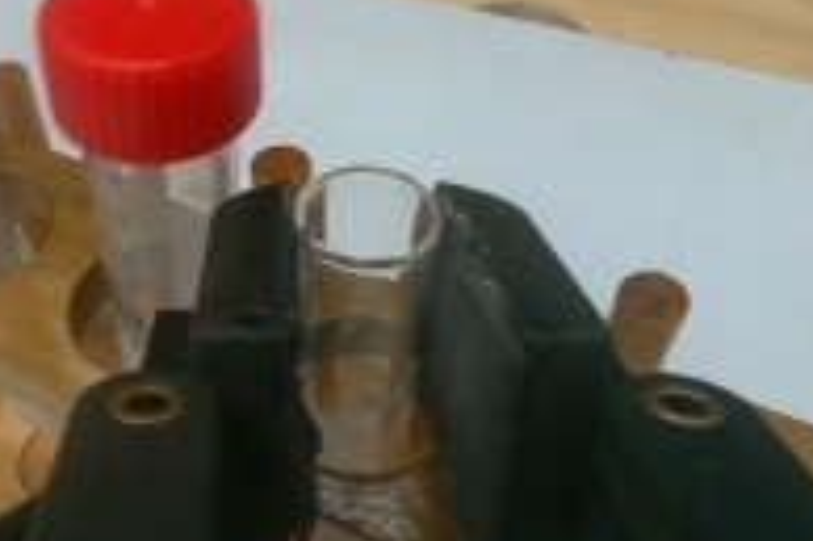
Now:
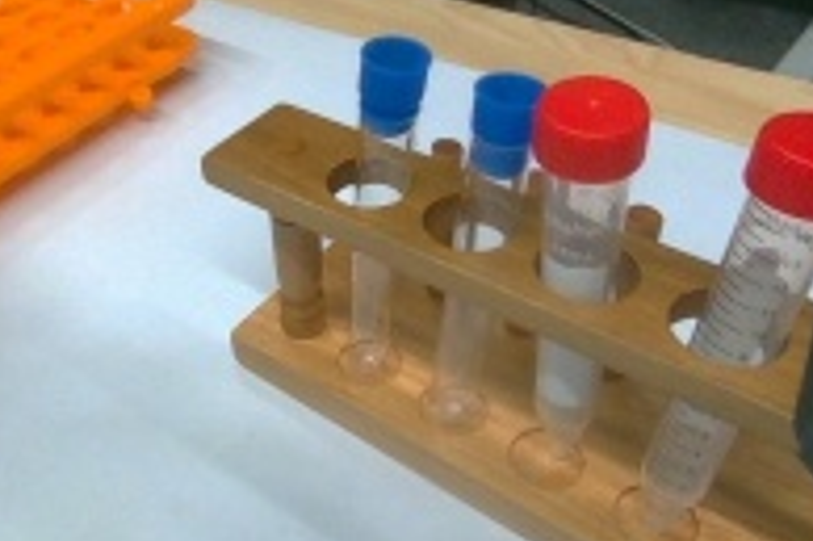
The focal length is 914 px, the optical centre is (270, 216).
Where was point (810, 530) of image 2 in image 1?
hidden
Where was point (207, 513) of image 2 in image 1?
out of view
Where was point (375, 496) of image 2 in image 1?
out of view
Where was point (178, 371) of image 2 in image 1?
out of view
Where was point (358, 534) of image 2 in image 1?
out of view
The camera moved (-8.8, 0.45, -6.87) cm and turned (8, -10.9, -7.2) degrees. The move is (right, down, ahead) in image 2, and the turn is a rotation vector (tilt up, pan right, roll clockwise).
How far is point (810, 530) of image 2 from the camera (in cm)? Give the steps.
Same point in image 1: hidden, so can't triangulate
Depth by eye: about 22.3 cm
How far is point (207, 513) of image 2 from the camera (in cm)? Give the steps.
Same point in image 1: out of view, so can't triangulate
Depth by eye: about 26.1 cm
